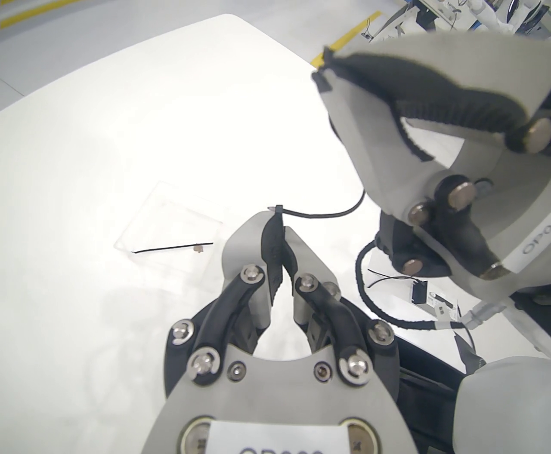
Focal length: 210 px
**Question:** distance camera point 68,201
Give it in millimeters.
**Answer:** 237 mm.

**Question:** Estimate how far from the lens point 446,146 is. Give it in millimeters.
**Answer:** 2087 mm.

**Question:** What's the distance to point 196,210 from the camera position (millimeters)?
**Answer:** 289 mm.

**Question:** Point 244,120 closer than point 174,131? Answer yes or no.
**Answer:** No.

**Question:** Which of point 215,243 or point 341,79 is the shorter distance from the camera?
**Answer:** Point 341,79.

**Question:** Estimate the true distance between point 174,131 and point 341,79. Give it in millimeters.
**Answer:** 358 mm.

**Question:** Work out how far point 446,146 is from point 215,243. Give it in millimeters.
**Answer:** 2718 mm.

